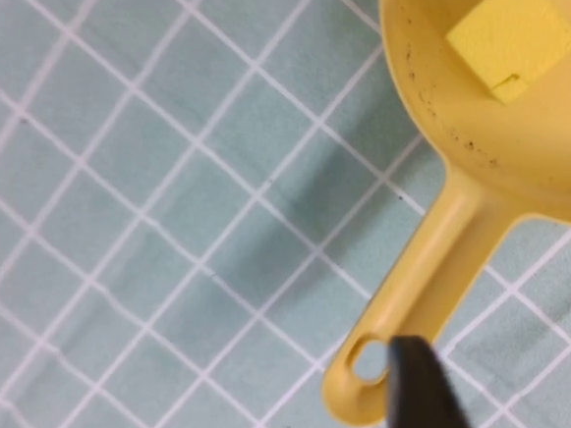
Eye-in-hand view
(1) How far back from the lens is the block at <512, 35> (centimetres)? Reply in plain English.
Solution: The distance from the camera to the block at <512, 35> is 26.6 cm.
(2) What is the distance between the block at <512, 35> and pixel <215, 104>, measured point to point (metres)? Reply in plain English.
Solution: Going straight from the block at <512, 35> to pixel <215, 104> covers 0.147 m.
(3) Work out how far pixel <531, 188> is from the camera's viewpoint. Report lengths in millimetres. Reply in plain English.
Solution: Looking through the camera, pixel <531, 188> is about 264 mm away.
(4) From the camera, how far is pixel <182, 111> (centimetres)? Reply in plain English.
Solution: The range from the camera to pixel <182, 111> is 32.1 cm.
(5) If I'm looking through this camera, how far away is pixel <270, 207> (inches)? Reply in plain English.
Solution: Pixel <270, 207> appears at a camera distance of 12.6 in.
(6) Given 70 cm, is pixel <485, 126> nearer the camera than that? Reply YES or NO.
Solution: YES
